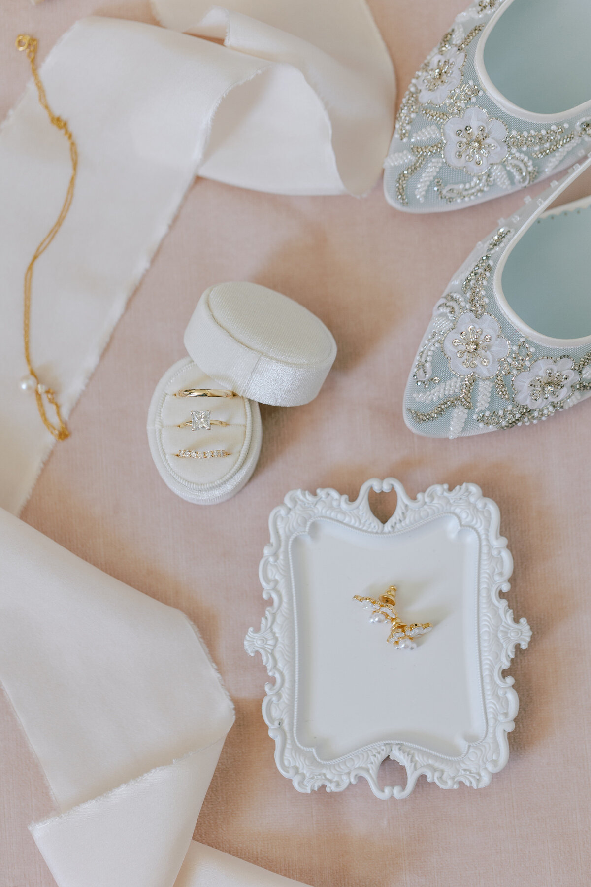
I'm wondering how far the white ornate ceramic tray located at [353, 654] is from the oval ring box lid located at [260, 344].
10.5 cm
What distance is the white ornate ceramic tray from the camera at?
33.9 cm
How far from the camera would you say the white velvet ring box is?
32.8 cm
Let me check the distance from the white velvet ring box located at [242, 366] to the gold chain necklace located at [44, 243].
9.2 cm
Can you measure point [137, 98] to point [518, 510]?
19.4 cm
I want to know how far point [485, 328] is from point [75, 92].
16.8 cm
